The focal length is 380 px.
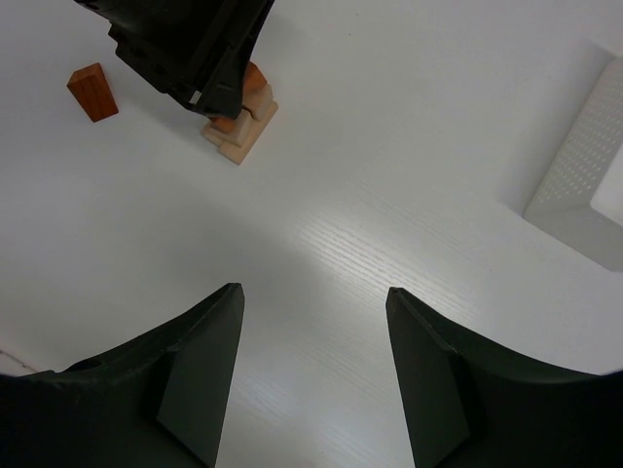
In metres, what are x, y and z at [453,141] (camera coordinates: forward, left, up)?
(0.410, -0.144, 0.104)

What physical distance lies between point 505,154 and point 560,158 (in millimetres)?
54

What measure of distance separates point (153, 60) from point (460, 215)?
1.043 feet

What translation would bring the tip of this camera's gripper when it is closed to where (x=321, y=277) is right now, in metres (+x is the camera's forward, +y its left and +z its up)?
(0.251, -0.006, -0.019)

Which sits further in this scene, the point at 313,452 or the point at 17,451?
the point at 313,452

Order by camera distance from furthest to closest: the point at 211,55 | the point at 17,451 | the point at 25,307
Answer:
the point at 25,307, the point at 211,55, the point at 17,451

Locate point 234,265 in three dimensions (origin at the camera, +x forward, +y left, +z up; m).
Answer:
(0.398, 0.088, -0.028)

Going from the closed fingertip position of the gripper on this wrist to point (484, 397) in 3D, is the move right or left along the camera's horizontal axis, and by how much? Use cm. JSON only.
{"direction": "right", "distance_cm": 3.0}

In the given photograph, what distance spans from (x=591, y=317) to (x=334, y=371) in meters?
0.282

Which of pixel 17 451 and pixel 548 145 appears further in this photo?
pixel 548 145

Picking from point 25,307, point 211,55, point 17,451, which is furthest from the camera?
point 25,307

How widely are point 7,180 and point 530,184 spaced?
1.816 feet

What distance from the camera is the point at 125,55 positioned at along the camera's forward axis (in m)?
0.251

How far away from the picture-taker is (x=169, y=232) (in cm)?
39.8

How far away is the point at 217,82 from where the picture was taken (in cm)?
25.2

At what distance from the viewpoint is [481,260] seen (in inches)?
15.97

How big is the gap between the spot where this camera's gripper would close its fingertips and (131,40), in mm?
211

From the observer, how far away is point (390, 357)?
398 mm

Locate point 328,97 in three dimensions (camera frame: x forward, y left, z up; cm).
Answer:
(40.8, -1.1, 15.1)

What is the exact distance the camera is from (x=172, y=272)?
0.396m

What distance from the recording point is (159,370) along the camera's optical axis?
0.240 ft

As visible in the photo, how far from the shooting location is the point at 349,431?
394 mm

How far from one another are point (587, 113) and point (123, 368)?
48.4 cm

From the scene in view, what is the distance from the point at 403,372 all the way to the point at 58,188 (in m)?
0.418

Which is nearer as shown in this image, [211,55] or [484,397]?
[484,397]

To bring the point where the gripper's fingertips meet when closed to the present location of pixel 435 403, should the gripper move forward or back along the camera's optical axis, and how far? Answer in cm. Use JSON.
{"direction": "back", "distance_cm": 6.2}

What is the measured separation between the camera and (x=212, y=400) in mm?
107
